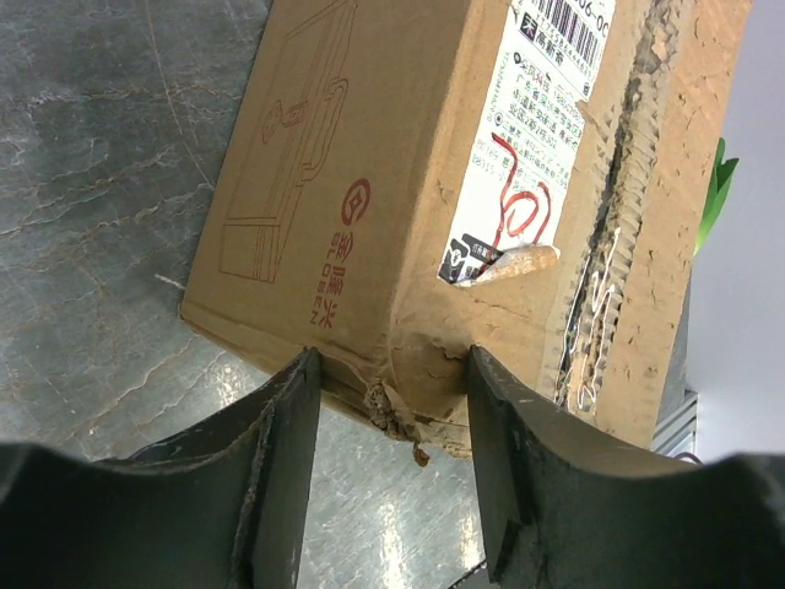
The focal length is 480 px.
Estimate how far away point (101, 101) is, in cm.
23.3
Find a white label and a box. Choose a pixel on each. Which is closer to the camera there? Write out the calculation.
White label: at (524, 152), depth: about 15.2 cm
Box: at (421, 141), depth: about 13.2 cm
Depths: 13.2 < 15.2
Closer to the camera: box
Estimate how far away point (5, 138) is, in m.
0.21
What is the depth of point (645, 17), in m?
0.19
